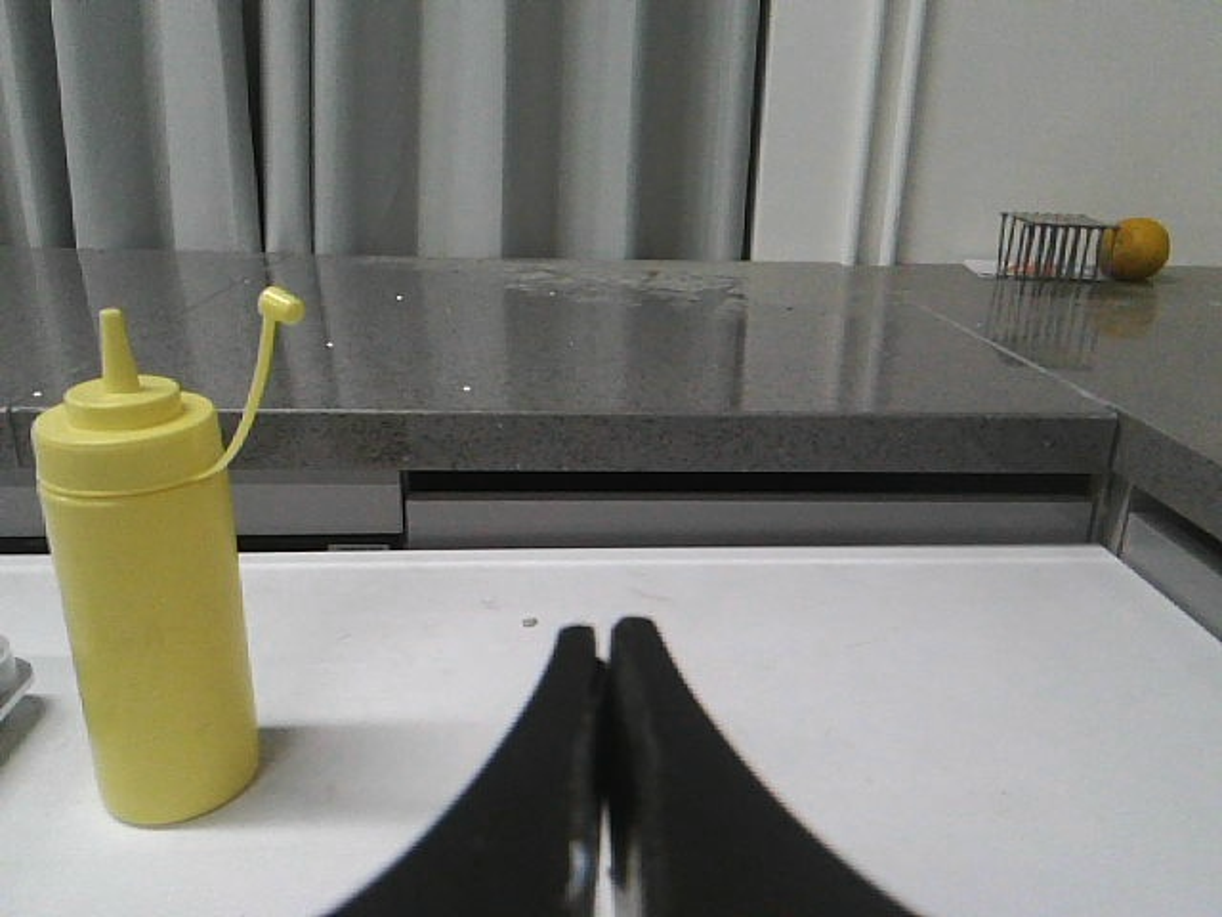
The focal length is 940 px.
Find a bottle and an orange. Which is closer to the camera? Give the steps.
Bottle: pixel (144, 614), depth: about 34.0 cm
Orange: pixel (1140, 247), depth: about 110.1 cm
Comparison: 34.0 < 110.1
Closer: bottle
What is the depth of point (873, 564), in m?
0.606
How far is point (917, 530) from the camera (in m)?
0.637
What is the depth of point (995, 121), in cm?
117.4
